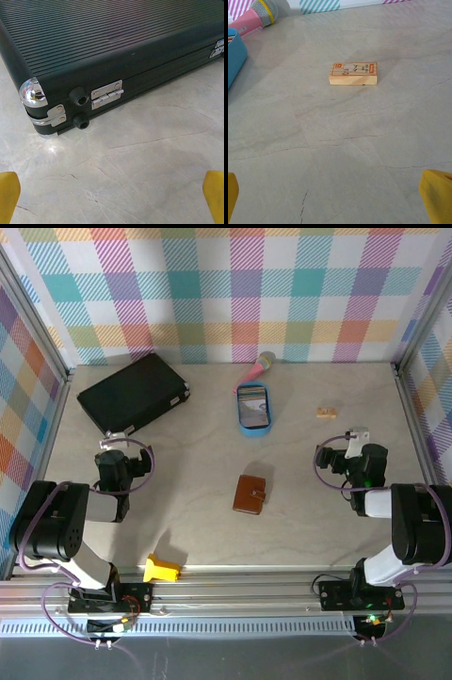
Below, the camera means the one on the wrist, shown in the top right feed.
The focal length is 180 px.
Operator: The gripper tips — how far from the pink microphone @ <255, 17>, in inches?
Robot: 15.2 in
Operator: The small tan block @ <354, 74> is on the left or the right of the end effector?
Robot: right
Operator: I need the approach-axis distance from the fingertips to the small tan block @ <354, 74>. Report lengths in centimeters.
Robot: 16.0 cm
